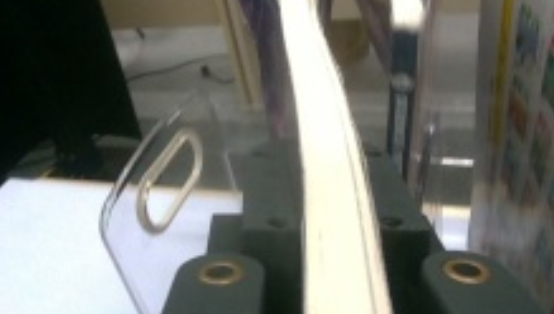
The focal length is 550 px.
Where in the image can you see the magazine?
[335, 221]

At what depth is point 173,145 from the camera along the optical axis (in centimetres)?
34.9

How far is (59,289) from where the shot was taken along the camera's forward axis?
1.478 feet

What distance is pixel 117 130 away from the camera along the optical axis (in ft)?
5.210

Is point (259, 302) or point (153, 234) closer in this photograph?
point (259, 302)

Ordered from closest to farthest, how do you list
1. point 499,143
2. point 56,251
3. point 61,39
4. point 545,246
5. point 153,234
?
point 545,246
point 499,143
point 153,234
point 56,251
point 61,39

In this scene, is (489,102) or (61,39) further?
(61,39)

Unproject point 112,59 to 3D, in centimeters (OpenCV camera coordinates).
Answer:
(-43.5, -25.8, 143.8)

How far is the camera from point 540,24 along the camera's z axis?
0.748 ft

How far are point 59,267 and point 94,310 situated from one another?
0.070 m

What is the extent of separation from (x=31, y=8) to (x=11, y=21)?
64 mm

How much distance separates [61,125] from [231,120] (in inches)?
52.14

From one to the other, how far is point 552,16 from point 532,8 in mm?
21

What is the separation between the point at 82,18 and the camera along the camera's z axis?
4.529ft

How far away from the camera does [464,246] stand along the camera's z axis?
0.411 meters

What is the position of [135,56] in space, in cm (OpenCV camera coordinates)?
(-63.2, -44.6, 242.9)

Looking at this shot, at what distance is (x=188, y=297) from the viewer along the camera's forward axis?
0.065 m

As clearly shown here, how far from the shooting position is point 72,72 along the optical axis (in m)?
1.484
